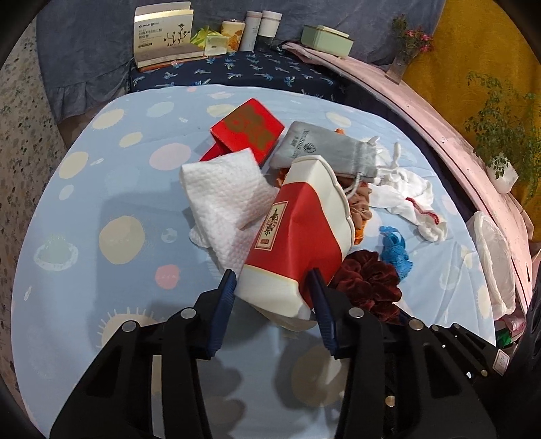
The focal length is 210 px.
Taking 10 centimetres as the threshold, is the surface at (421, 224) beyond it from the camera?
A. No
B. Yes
B
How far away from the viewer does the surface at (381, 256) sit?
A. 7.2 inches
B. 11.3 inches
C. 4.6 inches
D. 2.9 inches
A
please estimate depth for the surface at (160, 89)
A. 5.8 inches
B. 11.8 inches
B
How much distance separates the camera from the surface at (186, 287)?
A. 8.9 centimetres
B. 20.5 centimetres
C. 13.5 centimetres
C
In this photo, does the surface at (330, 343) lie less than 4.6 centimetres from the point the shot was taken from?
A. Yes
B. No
B
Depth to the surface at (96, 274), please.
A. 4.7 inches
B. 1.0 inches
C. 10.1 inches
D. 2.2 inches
A
